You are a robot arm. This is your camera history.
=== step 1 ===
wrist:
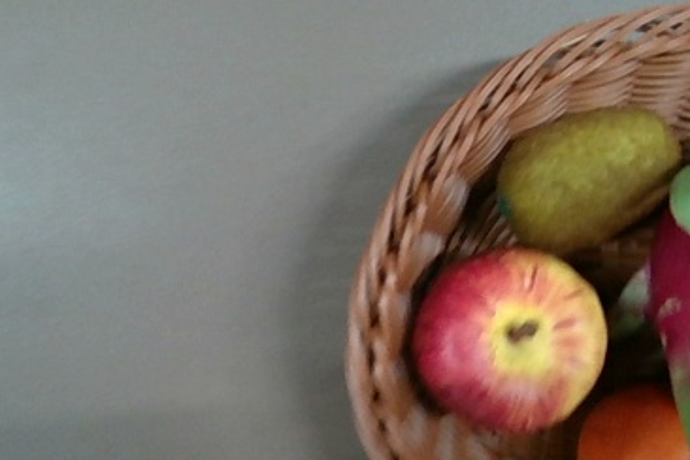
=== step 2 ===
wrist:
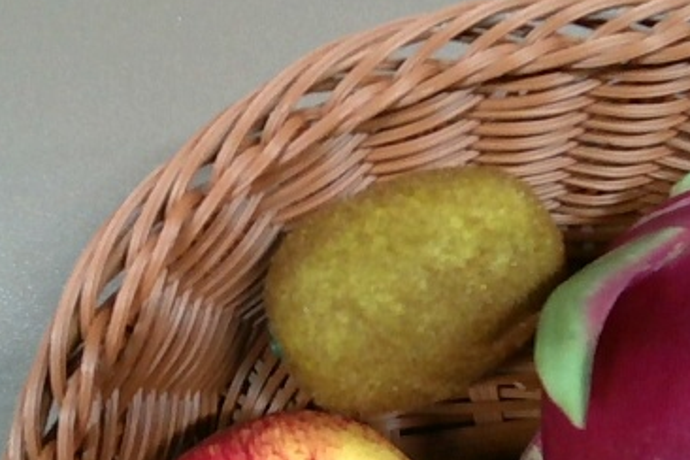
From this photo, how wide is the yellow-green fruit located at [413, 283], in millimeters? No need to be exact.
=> 67 mm.
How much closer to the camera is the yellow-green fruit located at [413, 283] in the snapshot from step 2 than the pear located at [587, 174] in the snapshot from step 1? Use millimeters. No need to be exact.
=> 115 mm.
